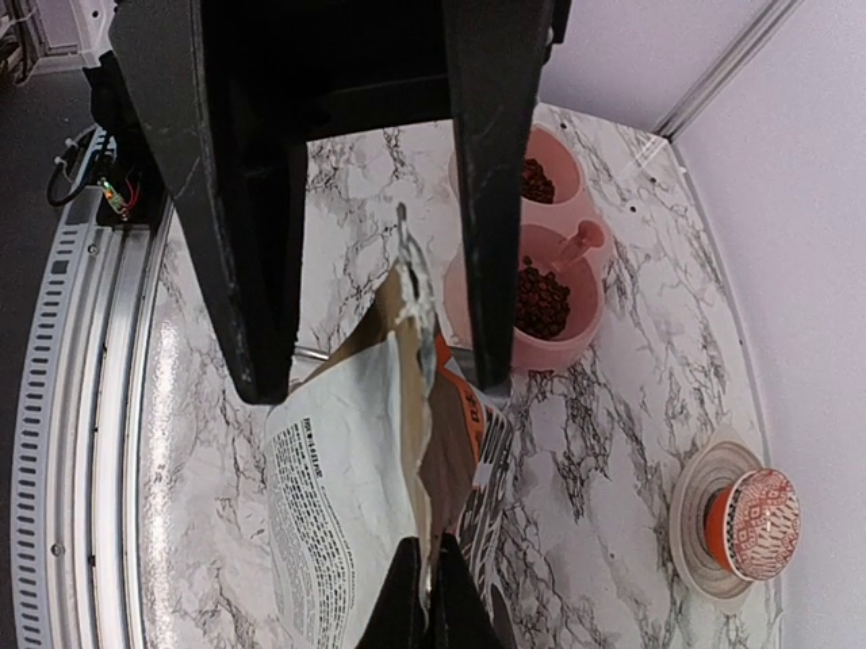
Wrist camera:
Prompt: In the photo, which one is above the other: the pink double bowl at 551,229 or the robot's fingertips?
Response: the pink double bowl at 551,229

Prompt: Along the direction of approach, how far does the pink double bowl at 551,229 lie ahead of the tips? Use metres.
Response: approximately 0.382 m

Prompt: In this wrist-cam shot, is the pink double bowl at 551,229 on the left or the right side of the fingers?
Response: right

